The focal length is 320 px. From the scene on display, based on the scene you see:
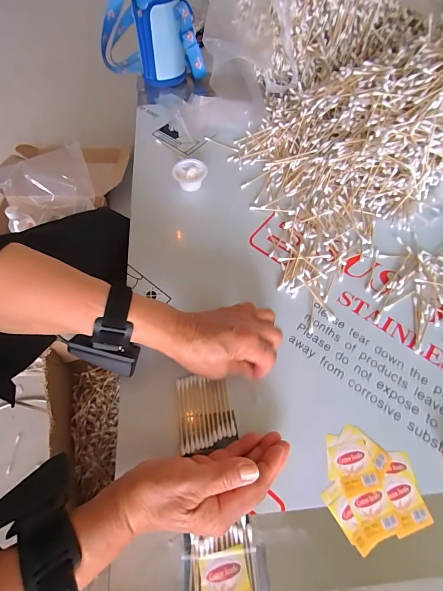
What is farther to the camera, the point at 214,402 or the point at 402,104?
the point at 402,104

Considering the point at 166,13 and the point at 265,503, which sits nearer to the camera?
the point at 265,503

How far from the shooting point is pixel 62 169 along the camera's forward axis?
3.130 ft

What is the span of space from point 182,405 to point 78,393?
1.687ft

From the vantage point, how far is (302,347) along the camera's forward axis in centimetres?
39.5

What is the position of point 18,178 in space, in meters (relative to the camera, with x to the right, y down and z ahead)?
(-0.632, -0.367, 0.925)

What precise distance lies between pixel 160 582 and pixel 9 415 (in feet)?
2.106

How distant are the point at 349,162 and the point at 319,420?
1.162 feet

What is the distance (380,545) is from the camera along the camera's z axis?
31.9 cm

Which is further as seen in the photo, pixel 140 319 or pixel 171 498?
pixel 140 319

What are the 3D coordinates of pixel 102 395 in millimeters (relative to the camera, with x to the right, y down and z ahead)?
(-277, 221, 748)

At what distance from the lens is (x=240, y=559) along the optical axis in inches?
11.81

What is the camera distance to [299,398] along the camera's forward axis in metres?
0.370

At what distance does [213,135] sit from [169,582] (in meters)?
0.599

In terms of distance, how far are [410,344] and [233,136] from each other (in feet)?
1.436

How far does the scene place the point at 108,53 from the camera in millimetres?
645

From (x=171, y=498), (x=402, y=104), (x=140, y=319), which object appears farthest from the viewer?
(x=402, y=104)

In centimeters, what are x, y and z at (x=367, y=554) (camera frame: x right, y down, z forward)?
(12.9, 22.6, 31.3)

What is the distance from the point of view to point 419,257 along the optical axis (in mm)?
443

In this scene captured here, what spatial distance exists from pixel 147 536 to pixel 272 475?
0.421 feet

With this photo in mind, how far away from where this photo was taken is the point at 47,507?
0.264m

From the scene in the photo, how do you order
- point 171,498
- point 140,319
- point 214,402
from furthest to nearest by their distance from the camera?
point 214,402 → point 140,319 → point 171,498

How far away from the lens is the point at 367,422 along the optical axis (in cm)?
36.1
